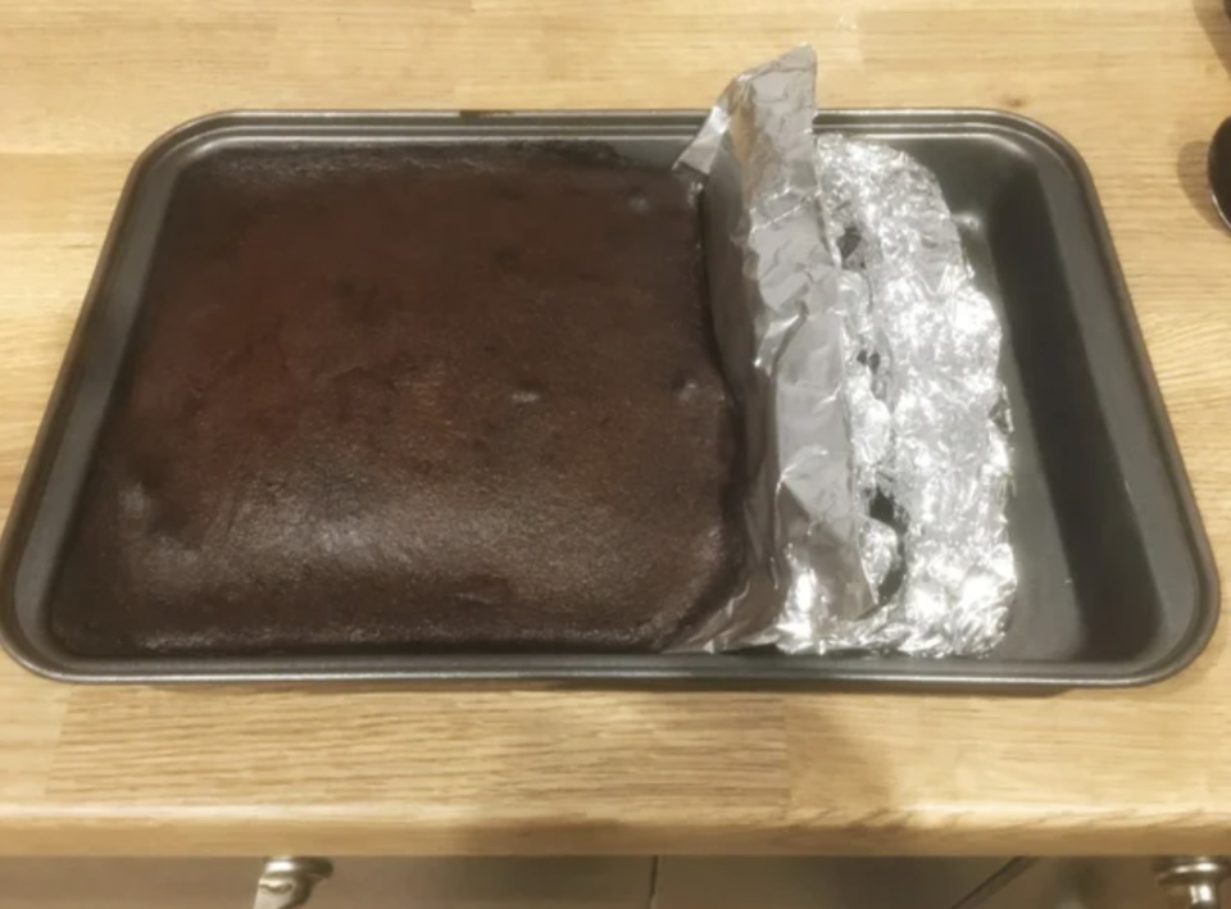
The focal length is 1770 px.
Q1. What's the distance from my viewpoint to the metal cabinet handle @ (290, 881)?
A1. 55 cm

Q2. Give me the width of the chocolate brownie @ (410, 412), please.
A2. 22 cm

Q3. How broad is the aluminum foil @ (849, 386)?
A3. 9 cm

